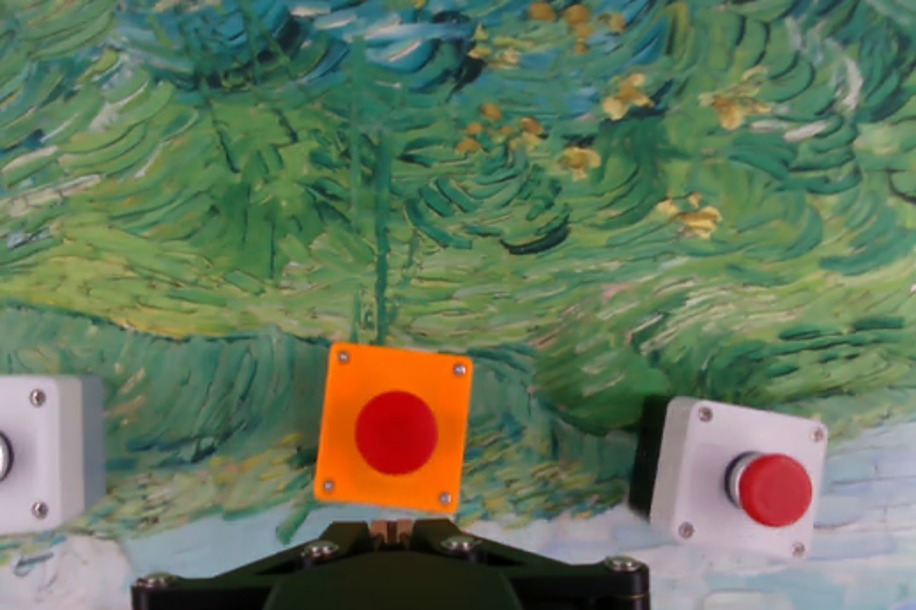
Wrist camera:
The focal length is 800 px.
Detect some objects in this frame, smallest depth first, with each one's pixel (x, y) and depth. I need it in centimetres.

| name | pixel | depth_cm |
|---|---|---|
| orange box with red button | [395, 421] | 37.7 |
| white box with red button | [729, 476] | 39.8 |

